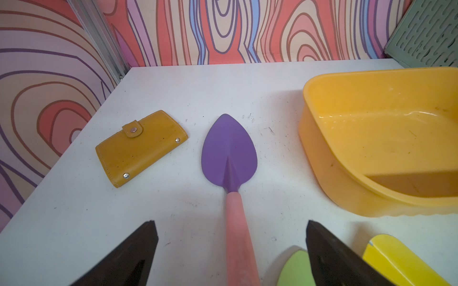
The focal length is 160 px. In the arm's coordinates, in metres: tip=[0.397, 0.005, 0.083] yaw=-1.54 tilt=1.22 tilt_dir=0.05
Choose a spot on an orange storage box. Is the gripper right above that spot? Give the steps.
Orange storage box: pixel (379, 122)
Spot straight below the gripper: (232, 251)
Gap right in the image: about 0.221 m
Gap up in the image: about 0.154 m
Image right, in the arm's axes = (cos(yaw), sin(yaw)) = (cos(-1.54), sin(-1.54)) = (0.031, -1.000)
Image up, in the arm's axes = (-sin(yaw), cos(yaw)) = (1.000, 0.031)
Move = gap right * image right + gap up * image up = 0.221 * (0.031, -1.000) + 0.154 * (1.000, 0.031) = (0.161, -0.216) m
Target = tip + move = (0.397, 0.005) + (0.161, -0.216) = (0.558, -0.211) m
Distance to move = sqrt(0.161^2 + (-0.216)^2) = 0.269 m
Lined up (within 0.02 m)? 0.269 >= 0.02, so no
